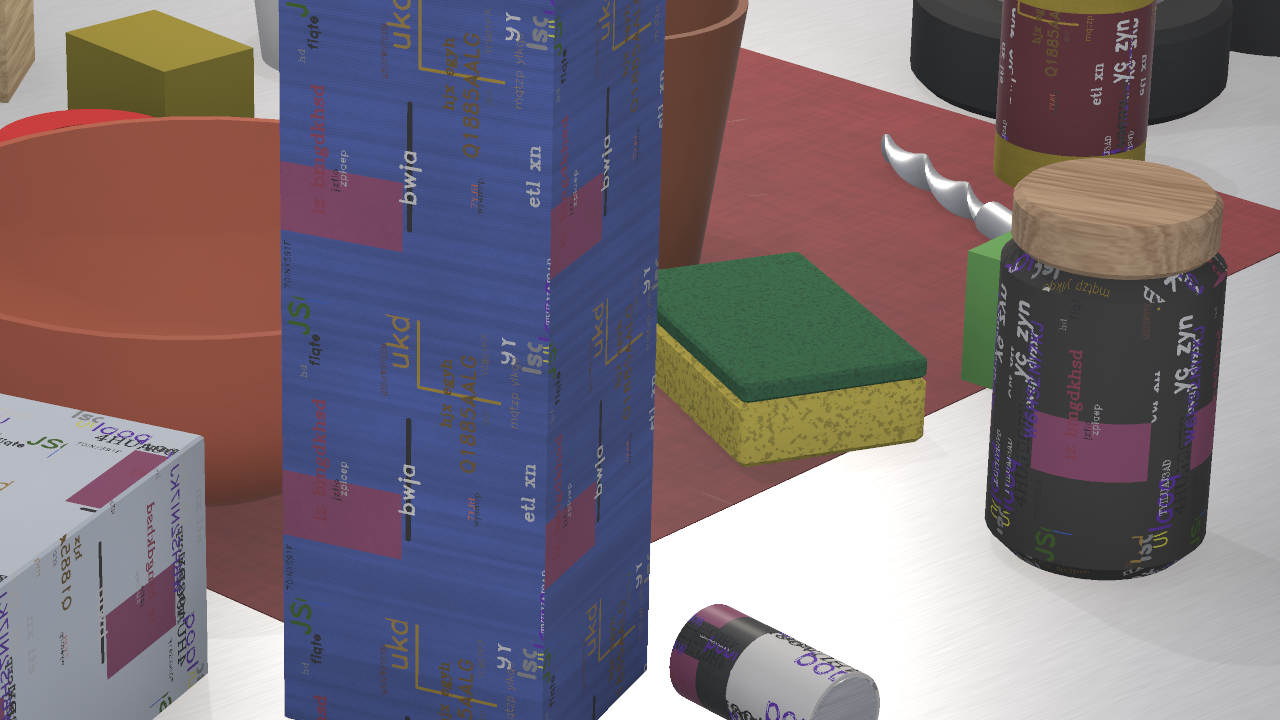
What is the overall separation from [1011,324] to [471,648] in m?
0.19

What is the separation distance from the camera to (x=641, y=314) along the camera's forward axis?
1.07 metres

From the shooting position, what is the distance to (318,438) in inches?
41.76

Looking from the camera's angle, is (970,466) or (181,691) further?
(970,466)

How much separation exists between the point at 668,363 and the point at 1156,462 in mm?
177

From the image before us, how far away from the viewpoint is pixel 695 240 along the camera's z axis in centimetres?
137.0

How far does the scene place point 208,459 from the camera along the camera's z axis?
116.5cm

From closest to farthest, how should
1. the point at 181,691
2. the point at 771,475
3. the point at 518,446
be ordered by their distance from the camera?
the point at 518,446 → the point at 181,691 → the point at 771,475

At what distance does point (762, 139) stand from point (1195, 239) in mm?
369

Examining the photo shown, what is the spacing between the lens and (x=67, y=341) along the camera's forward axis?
44.97 inches

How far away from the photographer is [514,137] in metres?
1.01

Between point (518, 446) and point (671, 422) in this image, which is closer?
point (518, 446)

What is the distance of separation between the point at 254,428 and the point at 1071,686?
0.744 feet

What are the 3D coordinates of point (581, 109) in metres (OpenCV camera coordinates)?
(-0.014, -0.059, 1.017)

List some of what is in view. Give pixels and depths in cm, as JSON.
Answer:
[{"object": "jar", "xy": [1106, 368], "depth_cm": 115.1}, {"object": "battery", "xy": [764, 672], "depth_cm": 107.8}]

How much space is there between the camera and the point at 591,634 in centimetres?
108.3

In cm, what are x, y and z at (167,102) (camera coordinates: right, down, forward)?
(-15.8, -8.6, 145.1)

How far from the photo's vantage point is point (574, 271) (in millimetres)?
1030
